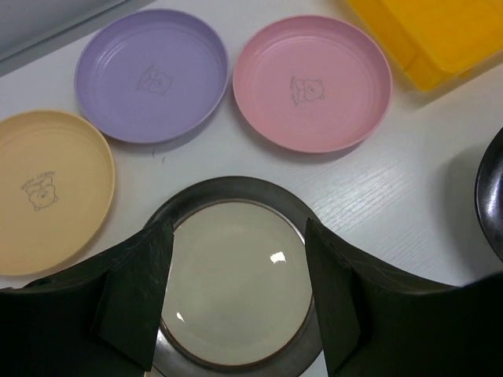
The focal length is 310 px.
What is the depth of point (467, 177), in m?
0.370
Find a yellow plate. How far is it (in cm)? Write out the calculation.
Position in the image: (56, 161)
Endpoints: (57, 111), (57, 265)
Size in pixels = 265 − 111 = 154 px
True size ≈ 18.8 cm
Distance = focal length × true size ÷ size in pixels = 310 × 18.8 ÷ 154 = 37.8 cm
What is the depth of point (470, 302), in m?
0.043
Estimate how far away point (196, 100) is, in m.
0.401
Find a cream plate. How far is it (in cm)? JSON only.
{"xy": [238, 298], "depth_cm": 33.6}
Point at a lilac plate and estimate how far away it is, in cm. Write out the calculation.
Position in the image: (152, 72)
Endpoints: (82, 111), (221, 41)
Size in pixels = √((221 − 82)² + (111 − 41)²) = 156 px
True size ≈ 20.0 cm
Distance = focal length × true size ÷ size in pixels = 310 × 20.0 ÷ 156 = 39.7 cm
